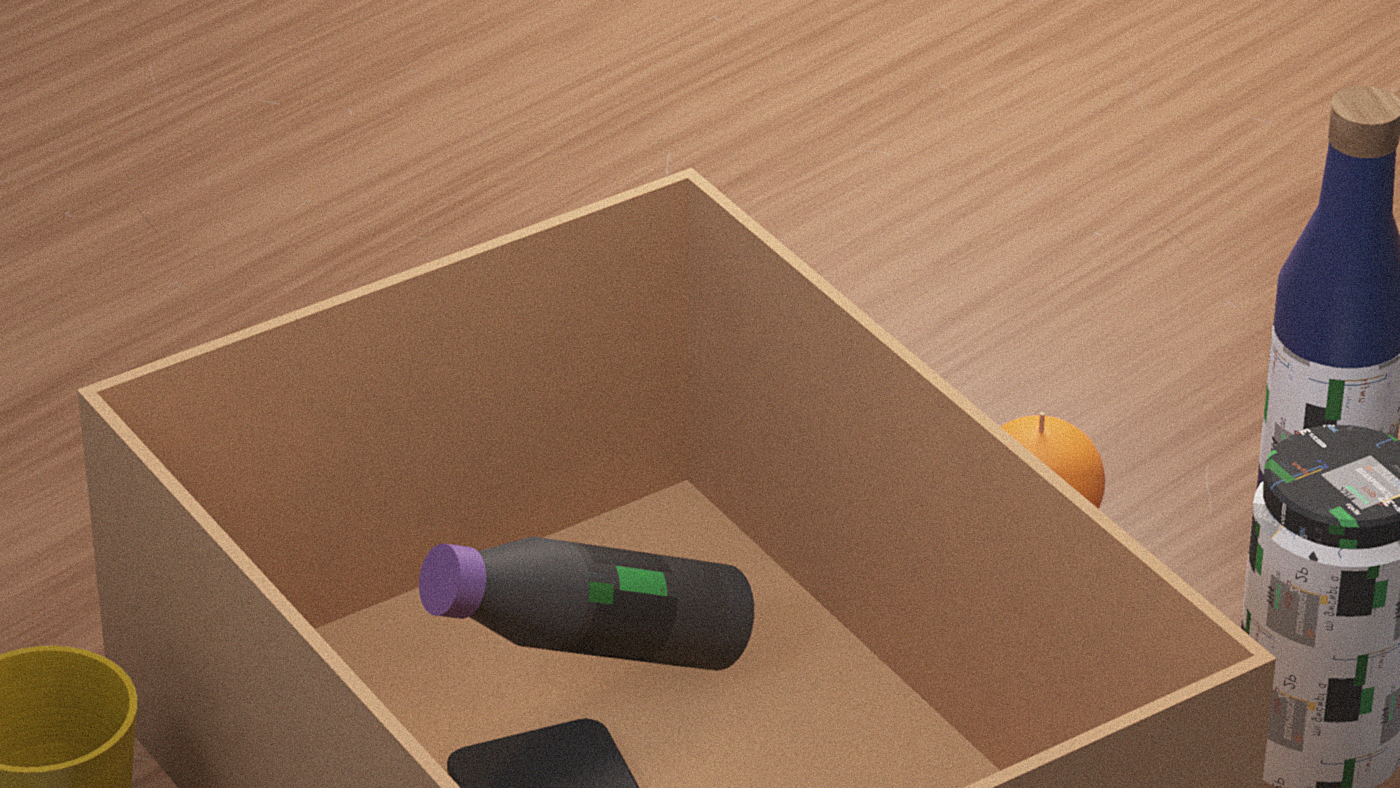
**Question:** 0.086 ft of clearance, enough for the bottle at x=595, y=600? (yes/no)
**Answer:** No

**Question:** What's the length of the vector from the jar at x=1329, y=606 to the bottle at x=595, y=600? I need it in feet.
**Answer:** 1.0 ft

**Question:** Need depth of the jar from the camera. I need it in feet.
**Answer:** 5.7 ft

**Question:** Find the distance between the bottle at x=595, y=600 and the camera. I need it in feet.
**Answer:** 5.9 ft

